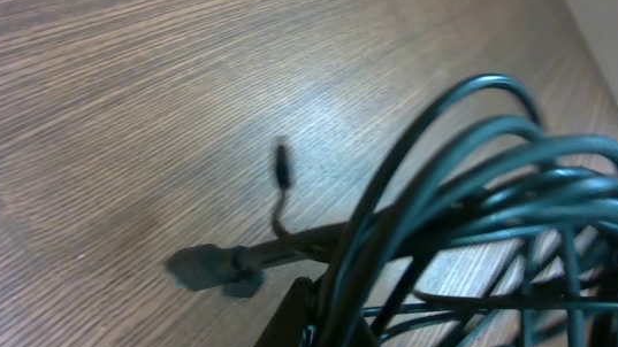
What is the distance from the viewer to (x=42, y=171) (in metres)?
0.167

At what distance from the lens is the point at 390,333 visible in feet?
0.823

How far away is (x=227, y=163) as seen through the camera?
21.7cm

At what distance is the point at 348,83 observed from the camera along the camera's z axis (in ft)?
0.953

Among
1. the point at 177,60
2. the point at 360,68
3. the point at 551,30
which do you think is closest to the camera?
the point at 177,60

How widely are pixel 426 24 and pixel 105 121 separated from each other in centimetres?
32.2

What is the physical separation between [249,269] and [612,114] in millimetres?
808

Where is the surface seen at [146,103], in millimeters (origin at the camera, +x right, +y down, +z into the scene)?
(-86, -37, 200)

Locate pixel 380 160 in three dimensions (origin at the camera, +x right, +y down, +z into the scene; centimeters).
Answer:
(5.6, -1.0, 28.9)

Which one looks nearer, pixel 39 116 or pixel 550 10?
pixel 39 116

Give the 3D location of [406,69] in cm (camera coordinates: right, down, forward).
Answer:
(9.1, -9.6, 34.0)

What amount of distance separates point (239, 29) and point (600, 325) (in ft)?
1.620

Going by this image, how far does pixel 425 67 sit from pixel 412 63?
0.061 feet

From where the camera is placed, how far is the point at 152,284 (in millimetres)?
181

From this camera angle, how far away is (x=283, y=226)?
0.228 metres

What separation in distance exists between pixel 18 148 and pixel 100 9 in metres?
0.085

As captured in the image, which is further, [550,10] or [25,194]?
[550,10]

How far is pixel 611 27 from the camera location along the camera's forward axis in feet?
2.236

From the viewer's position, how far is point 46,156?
0.555 feet

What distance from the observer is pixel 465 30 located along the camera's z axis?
427 mm

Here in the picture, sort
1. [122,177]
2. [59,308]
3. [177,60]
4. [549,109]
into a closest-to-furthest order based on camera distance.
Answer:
1. [59,308]
2. [122,177]
3. [177,60]
4. [549,109]

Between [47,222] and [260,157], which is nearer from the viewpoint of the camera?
[47,222]
